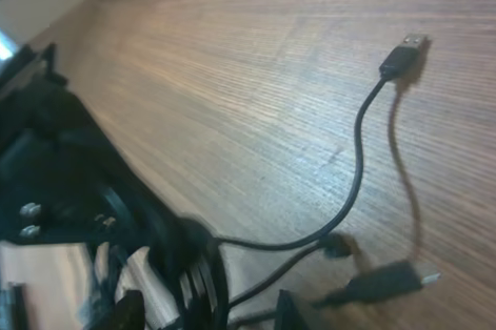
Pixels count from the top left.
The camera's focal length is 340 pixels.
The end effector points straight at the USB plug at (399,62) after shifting 4 inches right and 2 inches up.
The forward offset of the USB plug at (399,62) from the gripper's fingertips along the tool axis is 6 inches.
